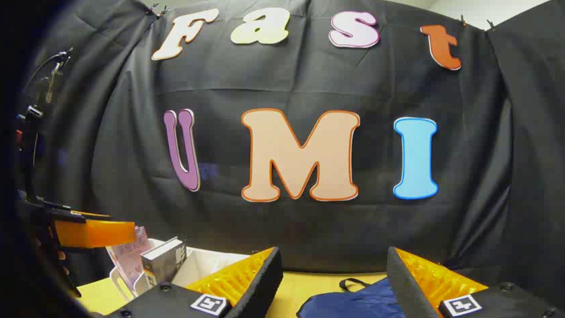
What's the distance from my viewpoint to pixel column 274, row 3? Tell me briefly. Relative to the camera, pixel column 274, row 3 sits at a depth of 725 millimetres.
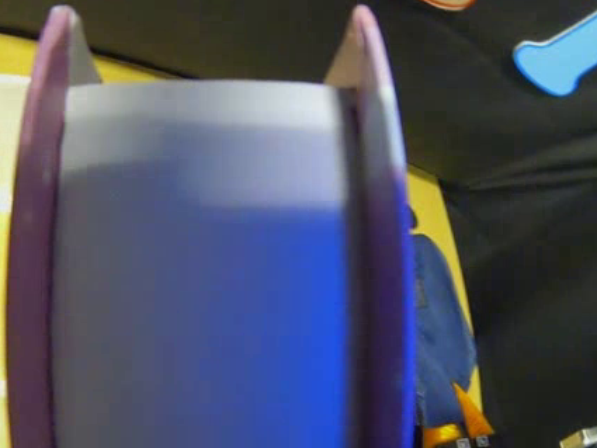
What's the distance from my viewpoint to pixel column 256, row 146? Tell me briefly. Relative to the camera, pixel column 256, row 146 sits at a depth of 73 millimetres.
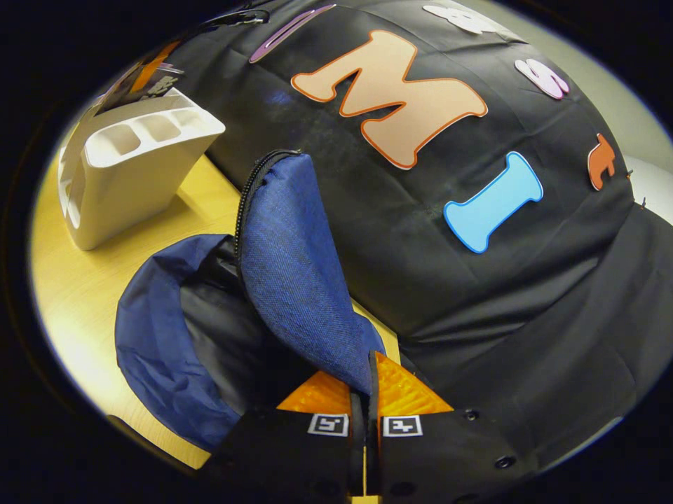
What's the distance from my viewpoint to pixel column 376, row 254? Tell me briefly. Relative to the camera, pixel column 376, row 254 sits at a depth of 540 millimetres.
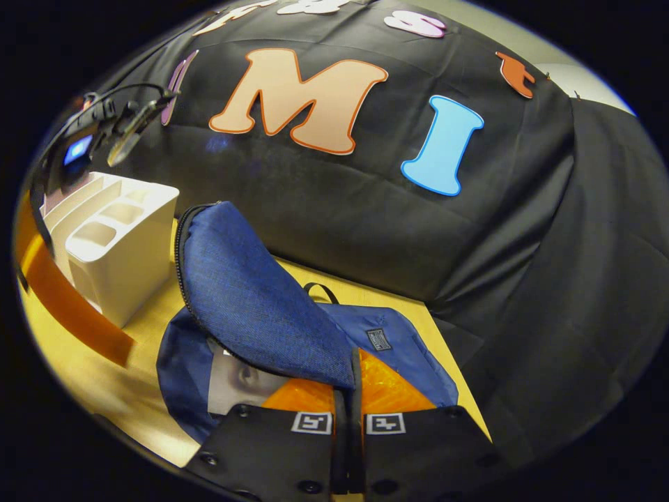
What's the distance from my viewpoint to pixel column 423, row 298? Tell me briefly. Relative to the camera, pixel column 423, row 298 sits at a depth of 652 millimetres.
